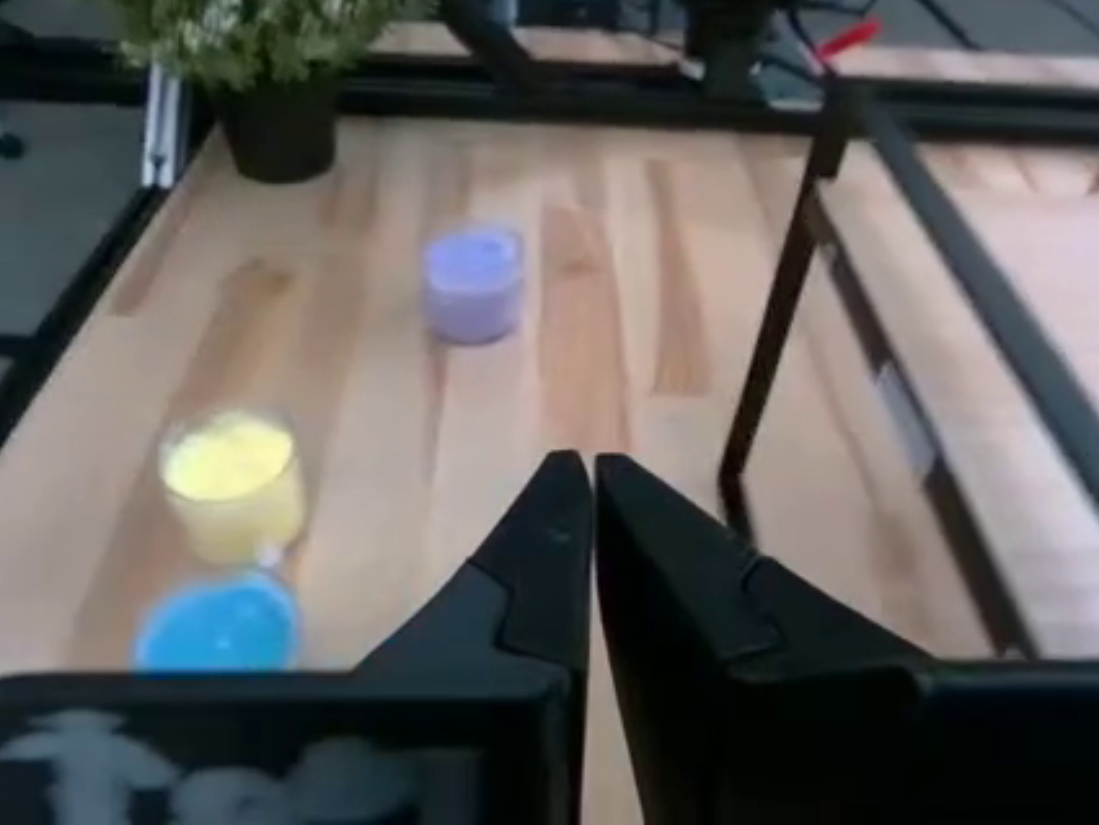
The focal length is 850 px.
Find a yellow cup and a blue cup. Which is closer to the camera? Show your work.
Yellow cup: pixel (234, 484), depth ~ 29.9 cm
Blue cup: pixel (223, 629), depth ~ 25.8 cm
Compare the depths: 25.8 < 29.9
Answer: blue cup
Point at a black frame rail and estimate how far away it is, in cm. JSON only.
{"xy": [859, 115], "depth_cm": 23.4}
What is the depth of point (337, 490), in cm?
34.9
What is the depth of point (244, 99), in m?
0.490
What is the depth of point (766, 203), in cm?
54.0
